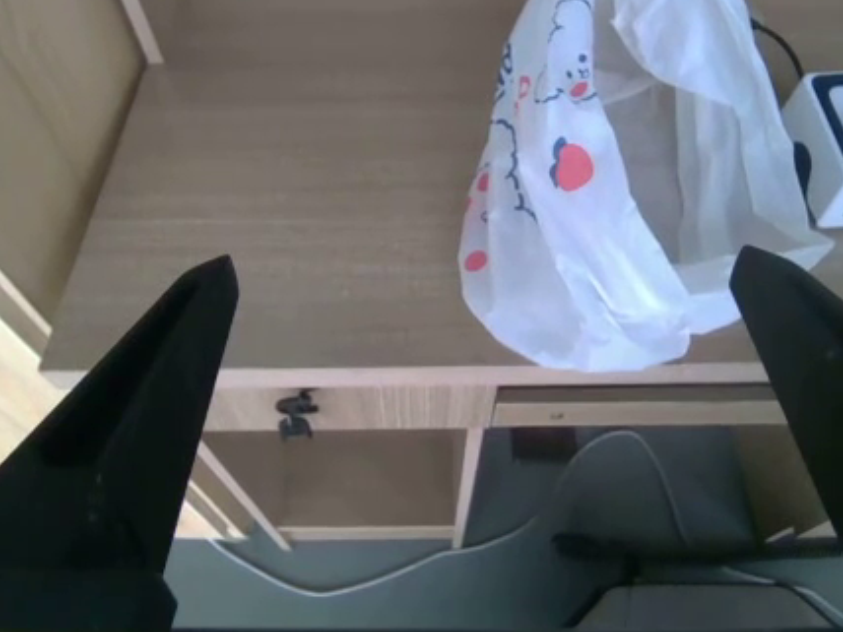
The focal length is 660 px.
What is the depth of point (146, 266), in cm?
49.8
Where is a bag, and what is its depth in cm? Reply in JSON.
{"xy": [580, 191], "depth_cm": 36.8}
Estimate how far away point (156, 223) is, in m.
0.52
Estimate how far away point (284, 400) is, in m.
0.48
